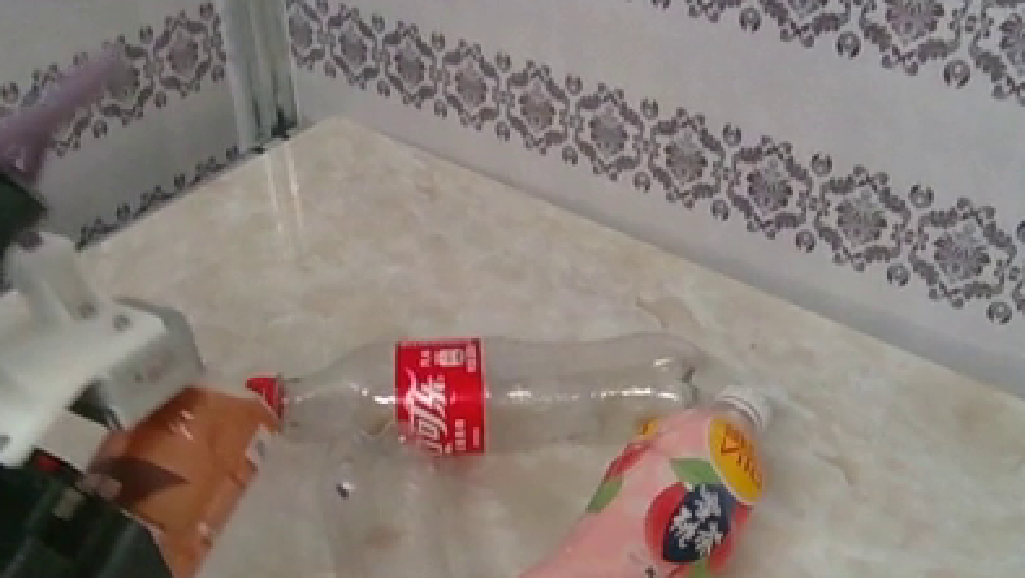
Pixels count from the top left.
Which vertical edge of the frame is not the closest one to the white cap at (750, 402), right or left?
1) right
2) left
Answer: 2) left
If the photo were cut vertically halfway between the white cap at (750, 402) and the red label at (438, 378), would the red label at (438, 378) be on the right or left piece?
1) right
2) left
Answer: 2) left
